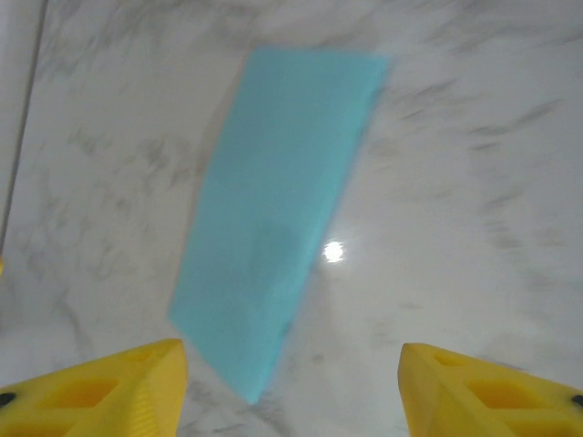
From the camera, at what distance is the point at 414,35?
0.17 metres

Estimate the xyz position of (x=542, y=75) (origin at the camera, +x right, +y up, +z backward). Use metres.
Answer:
(0.098, 0.057, -0.138)

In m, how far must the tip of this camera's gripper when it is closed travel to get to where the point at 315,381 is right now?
0.10

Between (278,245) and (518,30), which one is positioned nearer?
(518,30)

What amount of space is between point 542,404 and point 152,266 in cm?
25.9

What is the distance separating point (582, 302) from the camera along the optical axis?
0.12 m

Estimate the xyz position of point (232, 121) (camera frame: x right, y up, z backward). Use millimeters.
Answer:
(-39, 66, -237)

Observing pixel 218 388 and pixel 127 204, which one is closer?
pixel 218 388

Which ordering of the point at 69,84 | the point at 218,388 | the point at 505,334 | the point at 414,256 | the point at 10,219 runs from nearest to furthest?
the point at 505,334 < the point at 414,256 < the point at 218,388 < the point at 69,84 < the point at 10,219

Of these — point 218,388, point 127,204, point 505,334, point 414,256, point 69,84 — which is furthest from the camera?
point 69,84

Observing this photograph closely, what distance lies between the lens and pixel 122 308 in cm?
29.1

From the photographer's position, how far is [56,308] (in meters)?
0.36

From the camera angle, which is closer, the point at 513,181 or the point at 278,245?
the point at 513,181

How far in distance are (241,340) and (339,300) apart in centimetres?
7.1

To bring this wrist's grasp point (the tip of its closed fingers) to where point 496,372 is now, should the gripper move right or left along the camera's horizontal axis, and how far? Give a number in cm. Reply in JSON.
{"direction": "right", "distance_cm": 4.1}

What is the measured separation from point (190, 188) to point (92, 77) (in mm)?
214

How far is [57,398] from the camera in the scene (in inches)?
2.61

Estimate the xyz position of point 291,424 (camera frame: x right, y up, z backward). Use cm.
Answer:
(0.0, -10.7, -18.8)

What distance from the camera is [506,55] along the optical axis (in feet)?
0.48

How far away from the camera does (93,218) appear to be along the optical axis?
0.34 m

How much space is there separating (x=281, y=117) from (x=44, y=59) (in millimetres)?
418

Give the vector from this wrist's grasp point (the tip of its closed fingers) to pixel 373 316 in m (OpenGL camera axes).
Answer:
(0.038, -0.008, -0.075)

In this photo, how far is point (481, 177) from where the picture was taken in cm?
14.7

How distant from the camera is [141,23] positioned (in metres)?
0.32

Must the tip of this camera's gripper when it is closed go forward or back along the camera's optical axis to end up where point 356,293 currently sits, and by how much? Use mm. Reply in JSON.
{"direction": "forward", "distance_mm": 81}

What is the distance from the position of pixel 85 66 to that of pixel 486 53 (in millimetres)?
394
